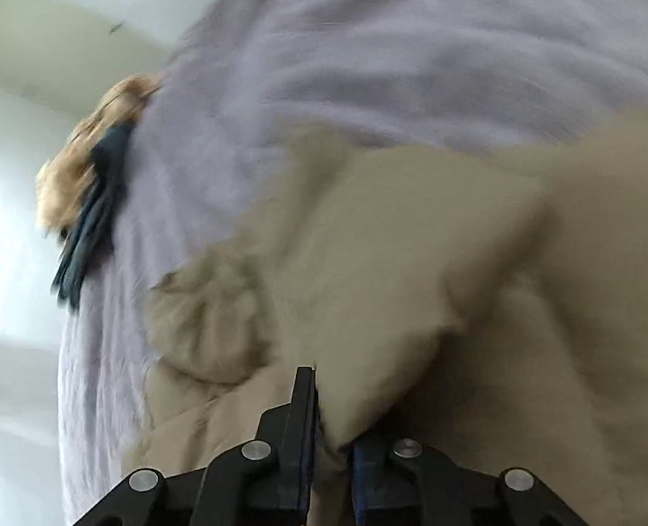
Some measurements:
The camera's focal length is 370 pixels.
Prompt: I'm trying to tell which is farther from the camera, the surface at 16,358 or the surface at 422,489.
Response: the surface at 16,358

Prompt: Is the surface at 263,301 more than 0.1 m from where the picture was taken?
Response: yes

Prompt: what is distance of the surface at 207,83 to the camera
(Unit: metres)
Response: 0.569 m

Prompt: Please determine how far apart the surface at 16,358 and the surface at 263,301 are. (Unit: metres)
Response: 1.662 m

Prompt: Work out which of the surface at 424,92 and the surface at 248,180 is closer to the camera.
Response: the surface at 424,92

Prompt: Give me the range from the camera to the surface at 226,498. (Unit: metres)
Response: 0.059 m

